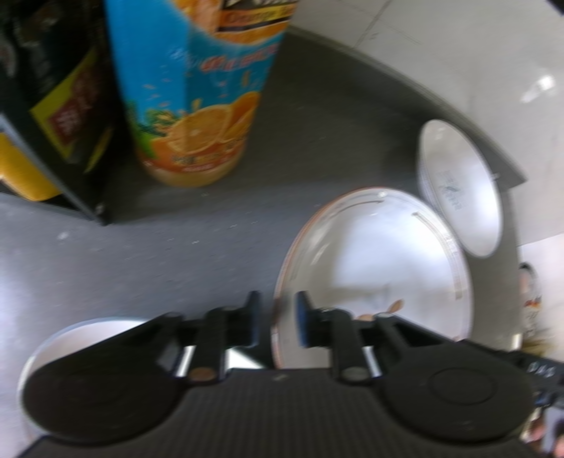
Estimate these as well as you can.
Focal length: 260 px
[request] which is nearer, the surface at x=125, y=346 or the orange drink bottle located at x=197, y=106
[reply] The surface at x=125, y=346.
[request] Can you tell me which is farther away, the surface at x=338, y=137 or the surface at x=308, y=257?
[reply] The surface at x=338, y=137.
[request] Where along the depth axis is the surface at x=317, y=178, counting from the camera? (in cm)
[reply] 21.1 centimeters.
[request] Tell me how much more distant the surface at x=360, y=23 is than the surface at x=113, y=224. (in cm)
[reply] 2.8 centimeters.
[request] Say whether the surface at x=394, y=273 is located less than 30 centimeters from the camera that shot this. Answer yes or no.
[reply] Yes.
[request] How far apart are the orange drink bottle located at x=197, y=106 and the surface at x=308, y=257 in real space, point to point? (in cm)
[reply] 11.8 centimeters.
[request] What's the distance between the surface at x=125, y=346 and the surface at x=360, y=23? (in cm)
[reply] 29.1 centimeters.
